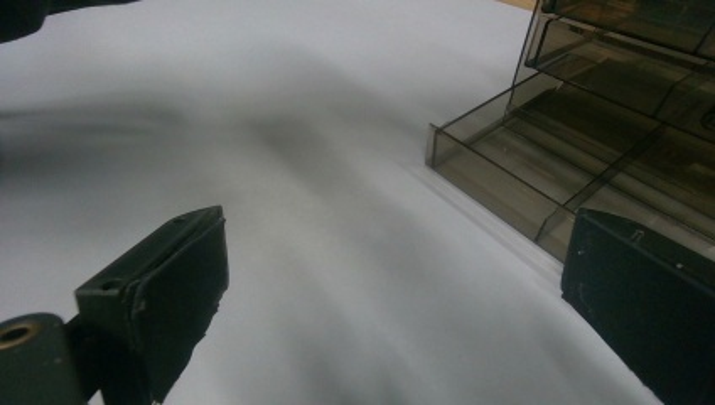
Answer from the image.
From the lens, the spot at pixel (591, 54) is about 20.1 cm away.
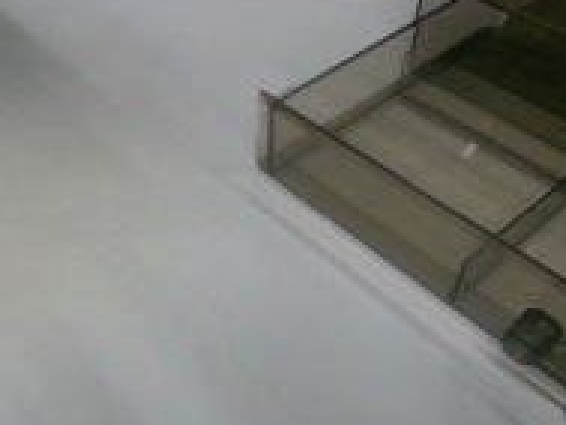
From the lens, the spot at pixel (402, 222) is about 18.3 cm away.
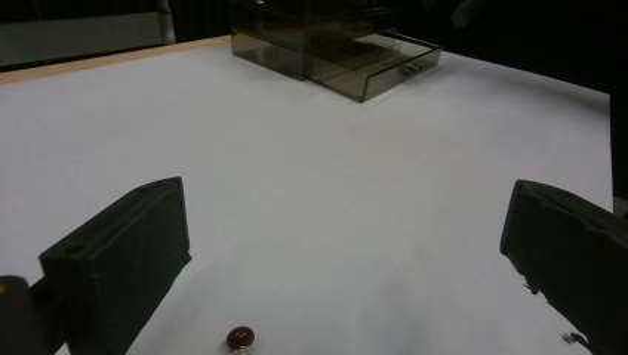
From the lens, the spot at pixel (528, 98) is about 41.9 cm away.
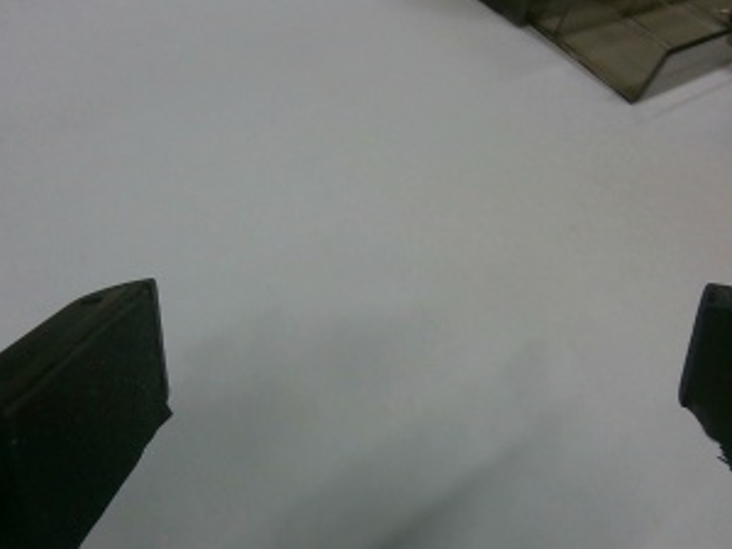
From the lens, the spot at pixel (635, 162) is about 24.8 cm away.
